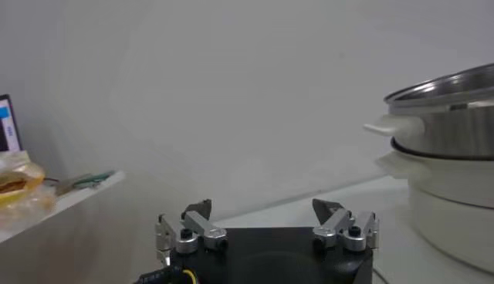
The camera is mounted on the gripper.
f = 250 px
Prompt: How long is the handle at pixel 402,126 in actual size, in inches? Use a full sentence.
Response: Measured along its longest side, the handle at pixel 402,126 is about 2.9 inches.

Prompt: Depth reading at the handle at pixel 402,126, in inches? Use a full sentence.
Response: The camera is separated from the handle at pixel 402,126 by 12.2 inches.

